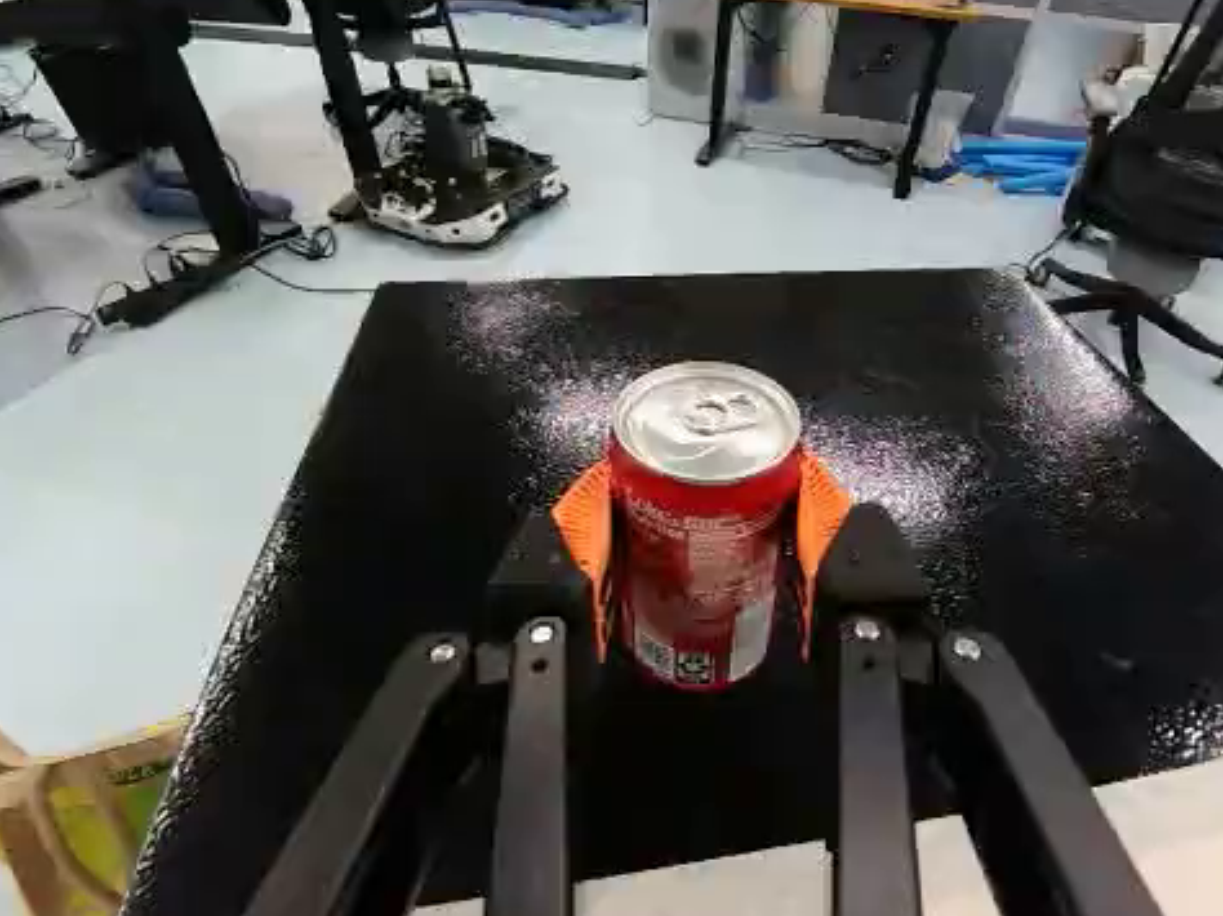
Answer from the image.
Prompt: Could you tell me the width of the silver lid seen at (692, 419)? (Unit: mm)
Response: Approximately 54mm.

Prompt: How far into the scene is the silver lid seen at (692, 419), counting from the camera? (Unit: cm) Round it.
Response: It's about 18cm away.

